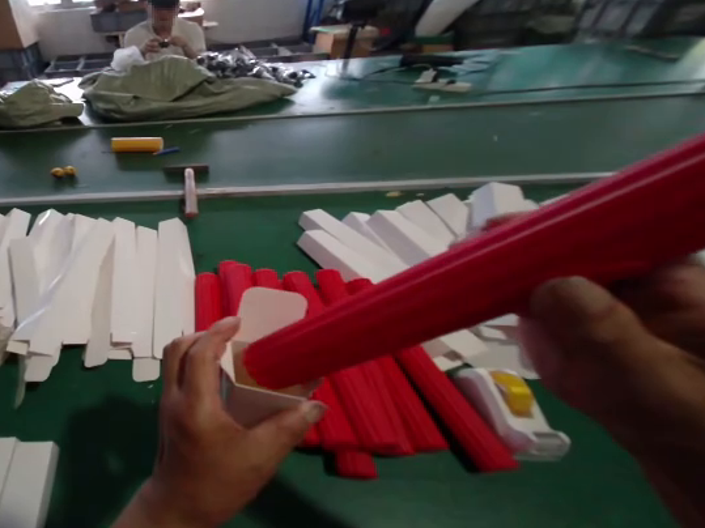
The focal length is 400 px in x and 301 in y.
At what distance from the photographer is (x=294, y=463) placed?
555mm

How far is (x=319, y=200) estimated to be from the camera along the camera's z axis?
1.06 meters

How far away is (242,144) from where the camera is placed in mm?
1329

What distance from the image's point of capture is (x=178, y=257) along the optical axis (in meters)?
0.74

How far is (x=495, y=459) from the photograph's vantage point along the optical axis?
1.985ft

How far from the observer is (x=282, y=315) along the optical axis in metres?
0.29

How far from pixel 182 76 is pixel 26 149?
2.406 feet

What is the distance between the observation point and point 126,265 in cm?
65.0

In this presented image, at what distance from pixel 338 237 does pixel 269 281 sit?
0.21m

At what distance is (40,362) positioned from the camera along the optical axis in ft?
1.50

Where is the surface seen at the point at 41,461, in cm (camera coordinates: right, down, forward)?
(-32.7, 30.8, 40.4)

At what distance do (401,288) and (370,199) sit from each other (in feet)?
3.08

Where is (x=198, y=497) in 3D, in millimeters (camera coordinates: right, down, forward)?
(-82, 172, 240)

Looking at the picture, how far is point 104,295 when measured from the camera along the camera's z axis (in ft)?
1.96

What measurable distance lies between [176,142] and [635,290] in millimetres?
1318

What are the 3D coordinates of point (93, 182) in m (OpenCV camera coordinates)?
(-0.662, -0.283, 0.940)
